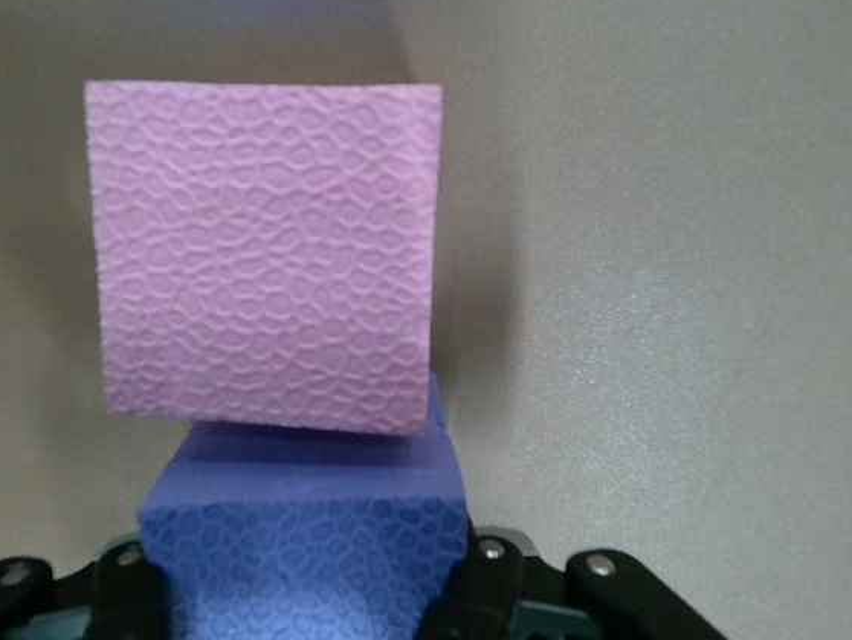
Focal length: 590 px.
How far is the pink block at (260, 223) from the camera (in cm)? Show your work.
Physical span ≈ 5.9 cm
Endpoints: (258, 421), (263, 85)
Span in the image = sqrt((263 - 258)^2 + (421 - 85)^2) = 336 px
Distance from the camera = focal length * physical span / span in the image = 590 * 5.9 / 336 = 10.4 cm
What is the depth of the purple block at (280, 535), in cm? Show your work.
Physical span ≈ 5.9 cm
Endpoints: (153, 561), (464, 499)
Span in the image = sqrt((464 - 153)^2 + (561 - 499)^2) = 317 px
Distance from the camera = focal length * physical span / span in the image = 590 * 5.9 / 317 = 11.0 cm
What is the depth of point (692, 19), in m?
0.141
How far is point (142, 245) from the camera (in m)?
0.104
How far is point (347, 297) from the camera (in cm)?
10.1
